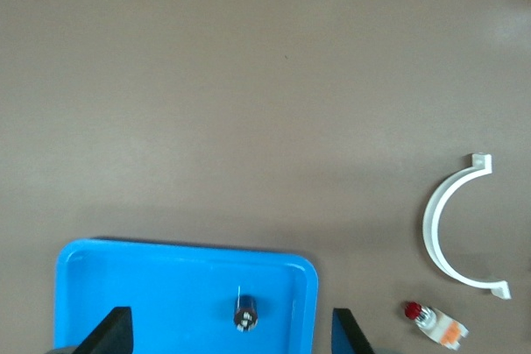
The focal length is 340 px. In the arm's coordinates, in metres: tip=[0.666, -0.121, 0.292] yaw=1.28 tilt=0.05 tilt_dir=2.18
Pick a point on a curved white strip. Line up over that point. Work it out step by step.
Curved white strip: pixel (481, 167)
Where the gripper would land: (239, 234)
Gap right in the picture ~ 0.318 m
Gap up in the picture ~ 0.083 m
Picture right, in the arm's axes = (cos(yaw), sin(yaw)) = (cos(1.28), sin(1.28)) = (0.287, 0.958)
Picture up, in the arm's axes = (-sin(yaw), cos(yaw)) = (-0.958, 0.287)
Move = gap right * picture right + gap up * picture up = 0.318 * (0.287, 0.958) + 0.083 * (-0.958, 0.287) = (0.012, 0.328) m
Target = tip + move = (0.666, -0.121) + (0.012, 0.328) = (0.678, 0.207) m
Distance to move = sqrt(0.012**2 + 0.328**2) = 0.328 m
Lined up to begin with (within 0.02 m)? 0.328 >= 0.02, so no
